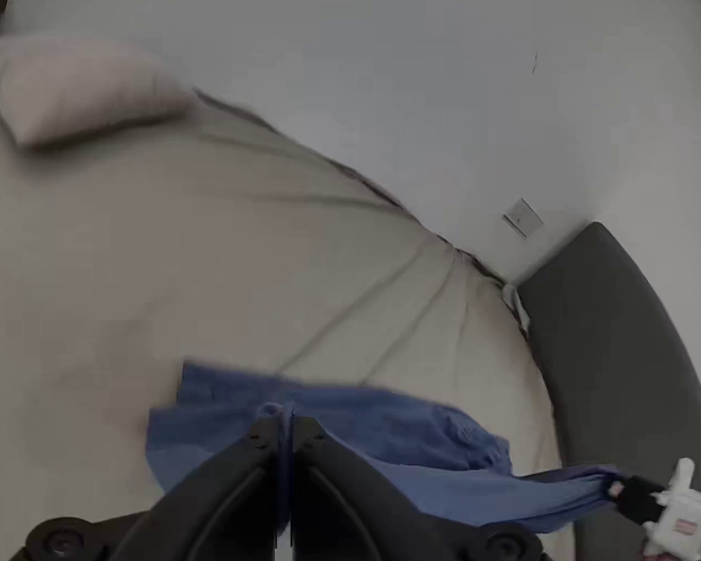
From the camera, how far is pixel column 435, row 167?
92.4cm

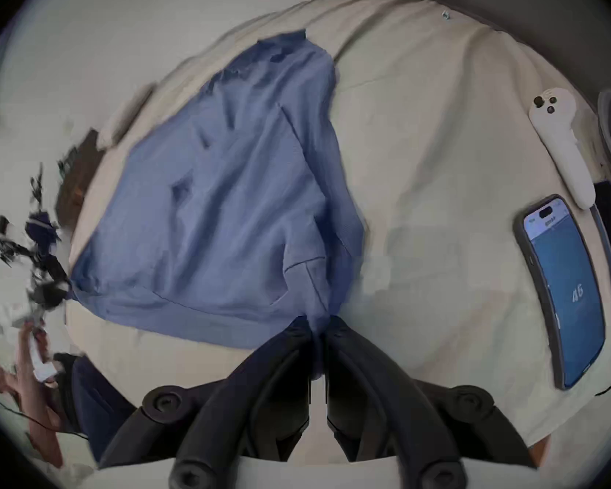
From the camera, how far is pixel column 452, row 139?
14.0cm

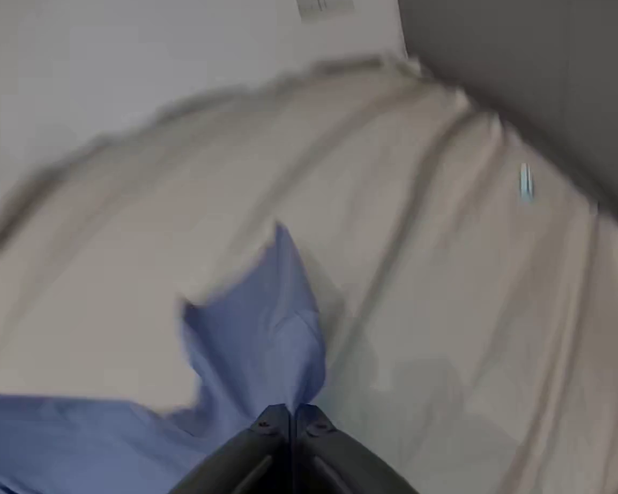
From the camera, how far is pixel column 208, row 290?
34.7cm

